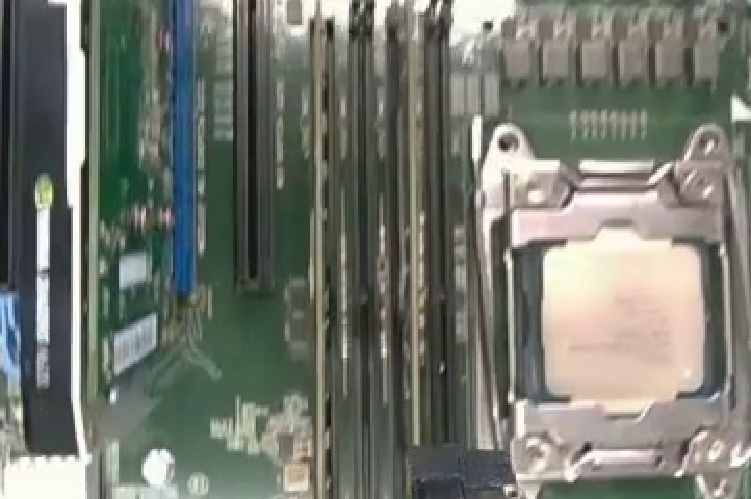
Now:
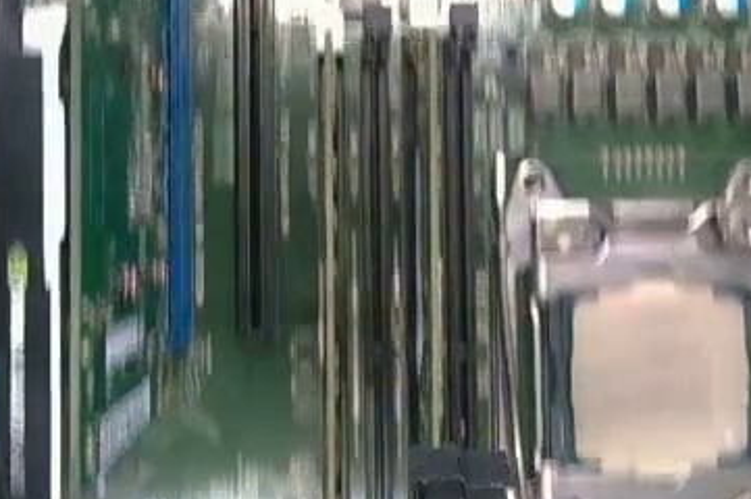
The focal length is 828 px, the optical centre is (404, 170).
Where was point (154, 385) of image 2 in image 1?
[161, 319]
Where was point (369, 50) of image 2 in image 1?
[356, 21]
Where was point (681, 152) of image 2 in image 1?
[643, 116]
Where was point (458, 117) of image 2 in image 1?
[438, 81]
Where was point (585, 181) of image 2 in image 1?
[555, 142]
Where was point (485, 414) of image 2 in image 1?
[463, 357]
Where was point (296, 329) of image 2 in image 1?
[289, 278]
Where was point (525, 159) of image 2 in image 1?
[500, 121]
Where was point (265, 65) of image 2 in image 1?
[261, 34]
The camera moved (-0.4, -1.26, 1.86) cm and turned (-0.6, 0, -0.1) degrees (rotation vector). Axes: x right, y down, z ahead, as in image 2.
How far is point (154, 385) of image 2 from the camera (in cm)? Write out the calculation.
Same point in image 1: (161, 319)
Lens distortion: small
Without the rotation = (161, 319) rotated by (0.6, 0, 0.1) degrees = (161, 310)
Disparity in y = 310 − 385 = -75 px
Pixels from centre = 310 − 170 = 140 px
Depth = (focal length × move down − pixels from centre × move ahead) / disparity = (828 × (-1.26) − 140 × 1.86) / (-75) = (-1043.28 − 260.4) / (-75) = -1303.68 / (-75) = 17.4 cm
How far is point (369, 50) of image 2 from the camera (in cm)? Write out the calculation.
Same point in image 1: (356, 21)
Lens distortion: small
Without the rotation = (356, 21) rotated by (0.6, 0, 0.1) degrees = (356, 12)
Disparity in y = 12 − 50 = -38 px
Pixels from centre = 12 − 170 = -158 px
Depth = (focal length × move down − pixels from centre × move ahead) / disparity = (828 × (-1.26) − (-158) × 1.86) / (-38) = (-1043.28 − (-293.88)) / (-38) = -749.4 / (-38) = 19.7 cm
